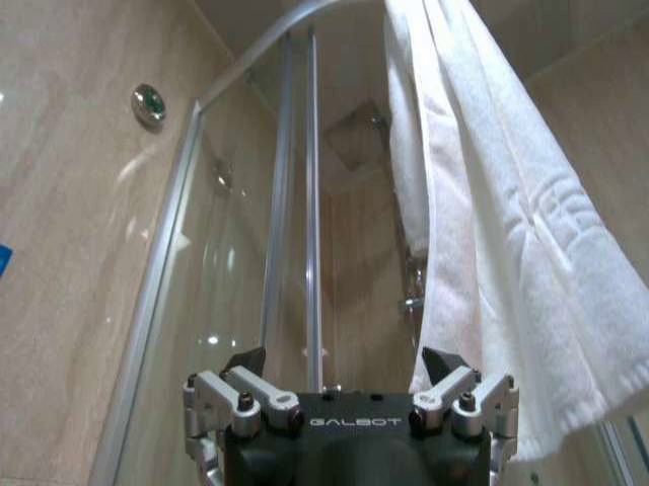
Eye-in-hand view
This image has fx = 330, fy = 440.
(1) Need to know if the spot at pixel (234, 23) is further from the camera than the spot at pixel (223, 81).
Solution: yes
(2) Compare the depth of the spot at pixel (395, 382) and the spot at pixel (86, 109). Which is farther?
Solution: the spot at pixel (395, 382)
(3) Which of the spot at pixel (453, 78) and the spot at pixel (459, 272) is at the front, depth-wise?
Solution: the spot at pixel (459, 272)
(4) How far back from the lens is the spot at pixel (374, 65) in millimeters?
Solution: 1023 millimeters
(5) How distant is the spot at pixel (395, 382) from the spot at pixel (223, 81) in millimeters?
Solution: 965 millimeters
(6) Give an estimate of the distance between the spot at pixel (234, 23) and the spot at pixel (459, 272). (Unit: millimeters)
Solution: 1162 millimeters
